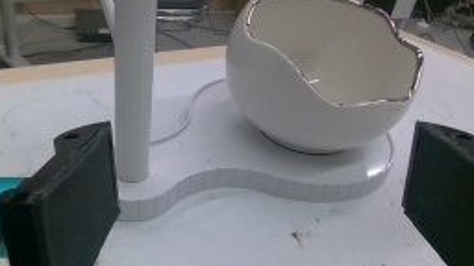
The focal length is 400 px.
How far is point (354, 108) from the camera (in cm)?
24.1
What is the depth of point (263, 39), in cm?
31.6
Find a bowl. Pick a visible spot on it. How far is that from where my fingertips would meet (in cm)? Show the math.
Where the fingertips would meet: at (260, 169), depth ≈ 11.4 cm
Bowl: at (324, 65), depth ≈ 34.0 cm
Ahead = object depth - fingertip depth = 34.0 - 11.4 = 22.6 cm
Right of the fingertips ≈ 7.4 cm
Down from the fingertips ≈ -7.3 cm
Distance = √(ahead² + right² + down²) = √(22.6² + 7.4² + (-7.3)²) = 24.9 cm
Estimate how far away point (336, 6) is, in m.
0.32
